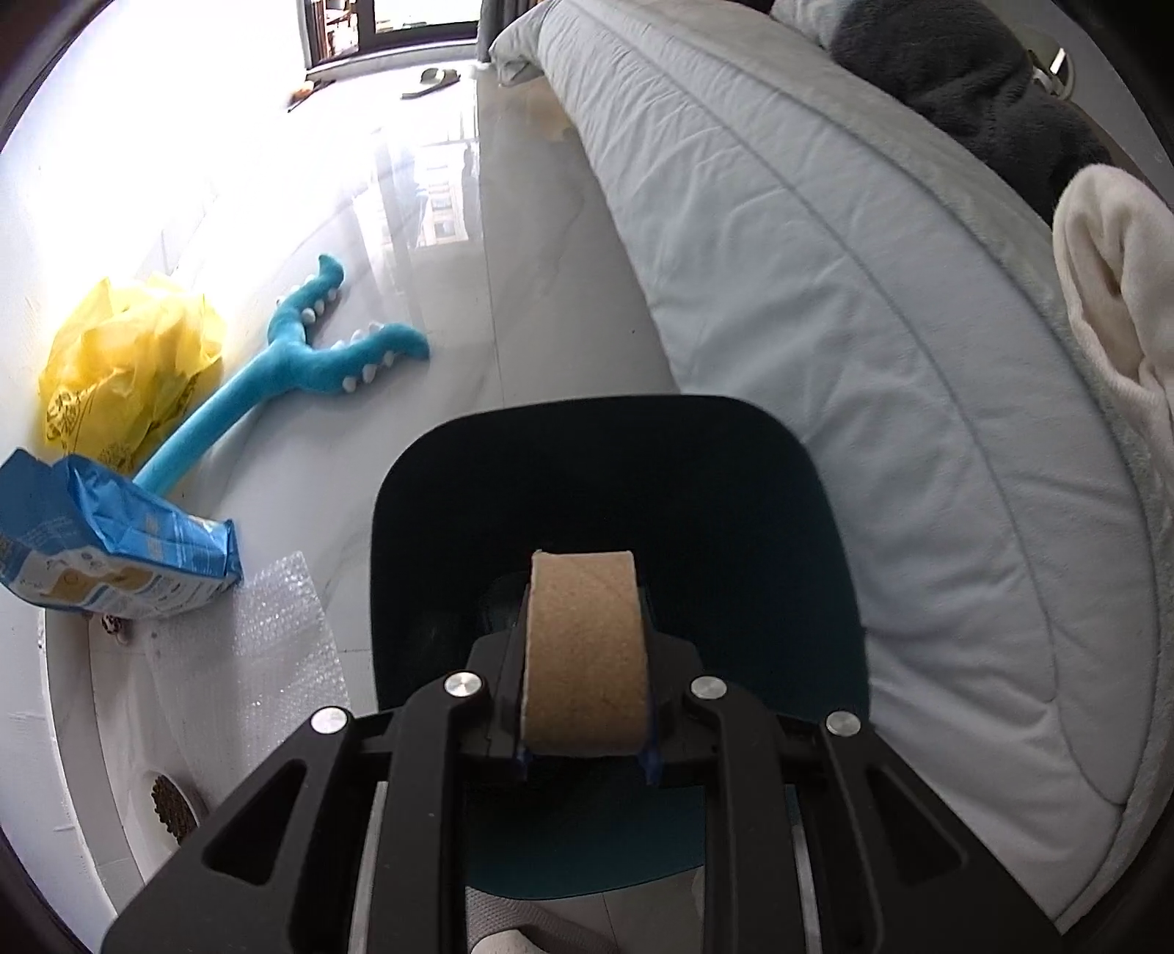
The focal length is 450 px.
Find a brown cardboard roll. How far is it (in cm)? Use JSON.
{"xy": [585, 684], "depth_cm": 7.2}
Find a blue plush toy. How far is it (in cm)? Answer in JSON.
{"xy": [287, 365], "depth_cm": 46.5}
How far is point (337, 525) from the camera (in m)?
0.447
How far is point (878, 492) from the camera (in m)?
0.171
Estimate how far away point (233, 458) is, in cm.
45.4
